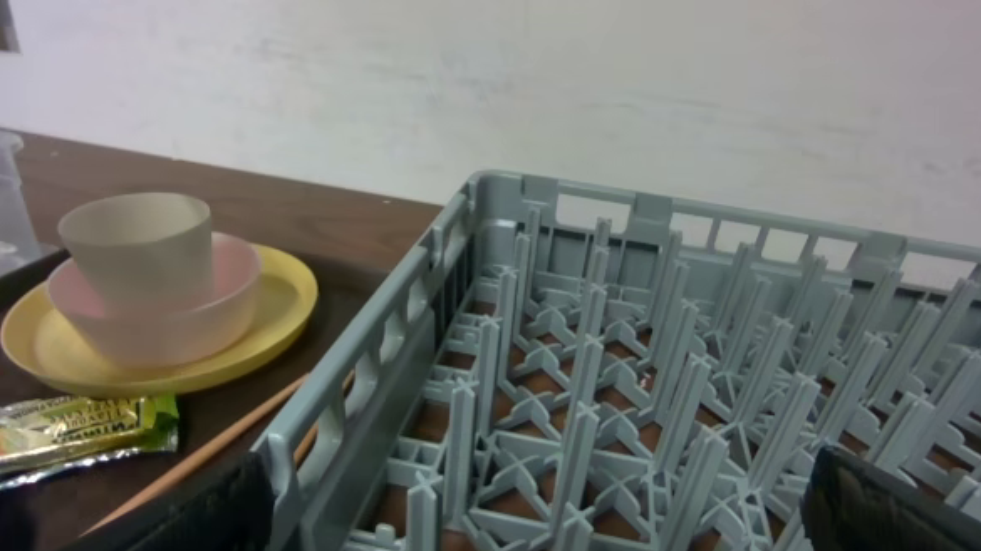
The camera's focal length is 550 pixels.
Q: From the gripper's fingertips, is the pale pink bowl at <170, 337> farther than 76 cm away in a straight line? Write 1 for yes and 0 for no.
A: 0
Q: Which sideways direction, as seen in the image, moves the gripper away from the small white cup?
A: right
